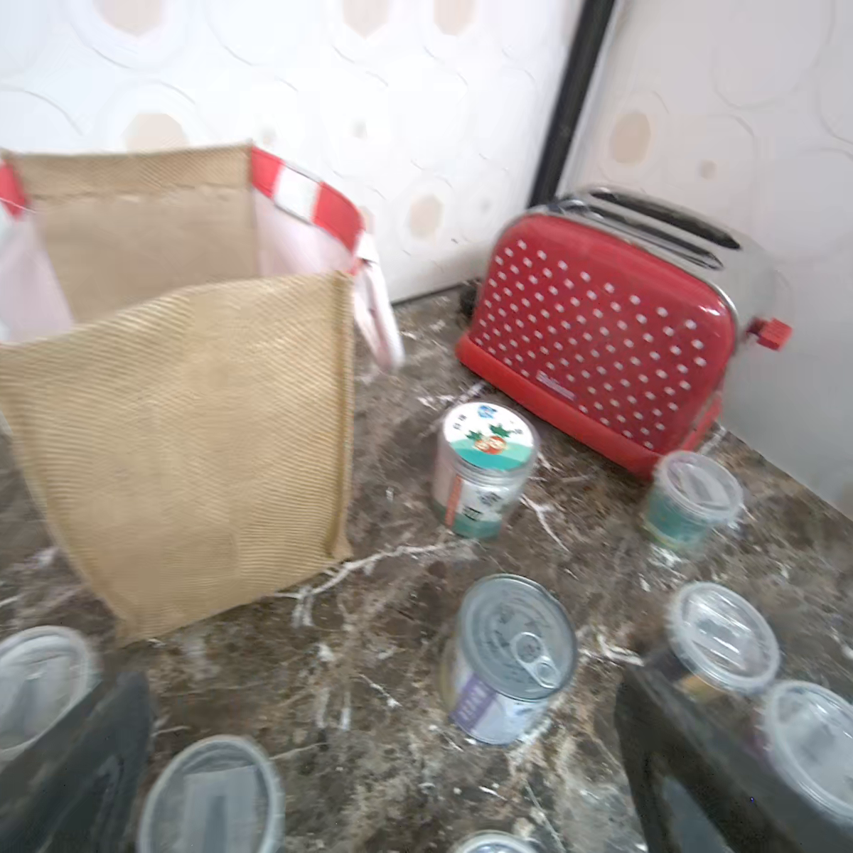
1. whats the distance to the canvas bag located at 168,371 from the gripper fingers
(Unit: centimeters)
Close to 21 centimeters.
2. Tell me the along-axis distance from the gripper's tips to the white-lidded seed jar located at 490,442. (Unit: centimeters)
29 centimeters or so.
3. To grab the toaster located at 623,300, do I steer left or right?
Right, as far as I can tell.
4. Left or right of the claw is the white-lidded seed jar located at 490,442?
It's right for the white-lidded seed jar located at 490,442.
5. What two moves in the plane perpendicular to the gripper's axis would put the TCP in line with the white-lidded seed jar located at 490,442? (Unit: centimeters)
To center the white-lidded seed jar located at 490,442 on the tool axis, the gripper moves 9 centimeters to the right and 10 centimeters down.
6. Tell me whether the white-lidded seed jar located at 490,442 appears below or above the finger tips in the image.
The white-lidded seed jar located at 490,442 appears above the finger tips in the image.
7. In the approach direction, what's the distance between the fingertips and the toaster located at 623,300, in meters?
Approximately 0.37 meters.
